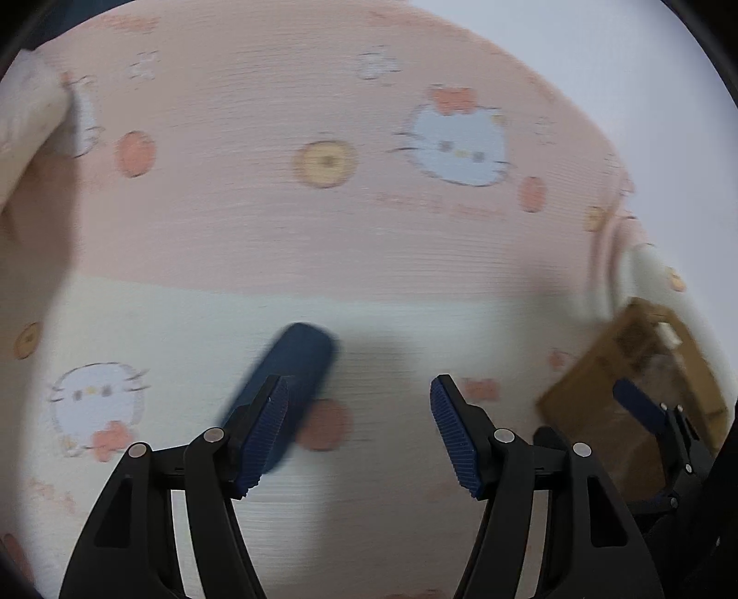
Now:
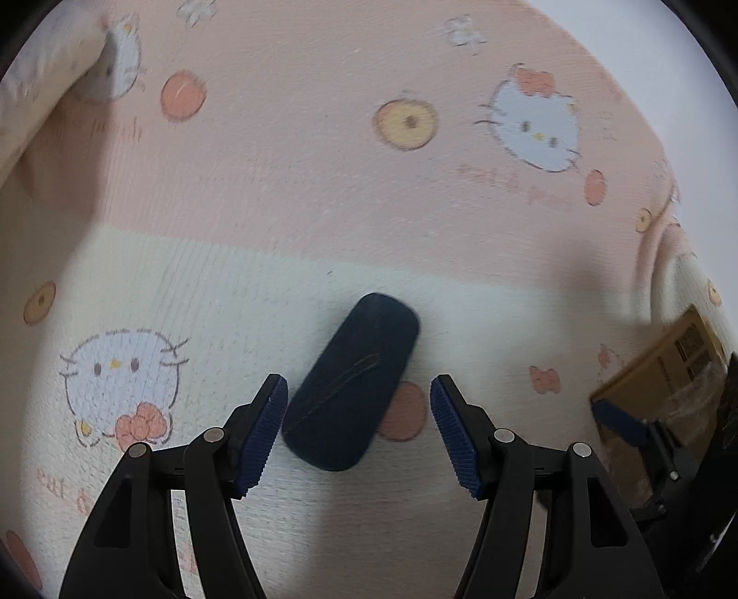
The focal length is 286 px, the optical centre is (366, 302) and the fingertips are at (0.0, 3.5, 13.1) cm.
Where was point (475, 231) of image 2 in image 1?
[401, 255]
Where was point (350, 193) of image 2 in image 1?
[279, 234]
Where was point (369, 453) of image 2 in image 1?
[292, 462]
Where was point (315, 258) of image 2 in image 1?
[251, 294]
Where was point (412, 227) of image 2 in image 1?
[337, 259]
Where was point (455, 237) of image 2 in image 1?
[381, 263]
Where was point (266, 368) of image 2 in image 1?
[210, 391]
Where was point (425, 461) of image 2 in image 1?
[348, 468]
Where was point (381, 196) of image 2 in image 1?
[306, 234]
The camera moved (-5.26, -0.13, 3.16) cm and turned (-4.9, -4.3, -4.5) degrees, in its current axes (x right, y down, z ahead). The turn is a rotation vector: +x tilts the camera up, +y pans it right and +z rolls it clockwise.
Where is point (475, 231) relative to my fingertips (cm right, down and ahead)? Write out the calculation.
Match in image 1: (401, 255)
Lens distortion: too large to triangulate
Estimated depth: about 31.5 cm
Right of the camera: about 12.9 cm
Down from the camera: about -8.5 cm
Offset = (right, down, depth) - fingertips = (12.9, -8.5, 31.5) - (0.0, 3.5, 13.1) = (12.9, -12.0, 18.4) cm
Is that point where the fingertips would close? no
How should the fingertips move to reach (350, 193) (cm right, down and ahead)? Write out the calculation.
Match in image 1: (279, 234)
Lens distortion: too large to triangulate
Estimated depth: about 27.9 cm
Right of the camera: about -1.7 cm
Down from the camera: about -11.2 cm
Offset = (right, down, depth) - fingertips = (-1.7, -11.2, 27.9) - (0.0, 3.5, 13.1) = (-1.7, -14.7, 14.8) cm
Is that point where the fingertips would close? no
